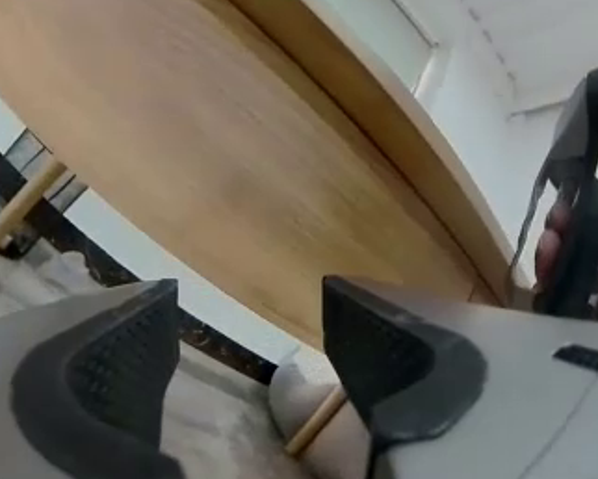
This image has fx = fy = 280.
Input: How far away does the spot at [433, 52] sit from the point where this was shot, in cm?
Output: About 183.8 cm.
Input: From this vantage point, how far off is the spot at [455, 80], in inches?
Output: About 66.8 in.
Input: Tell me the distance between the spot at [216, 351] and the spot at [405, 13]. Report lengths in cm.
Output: About 246.8 cm.
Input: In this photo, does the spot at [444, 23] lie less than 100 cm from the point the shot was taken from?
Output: Nope.
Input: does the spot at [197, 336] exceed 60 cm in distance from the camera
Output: Yep.
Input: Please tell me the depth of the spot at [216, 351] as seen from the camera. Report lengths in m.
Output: About 0.941 m.
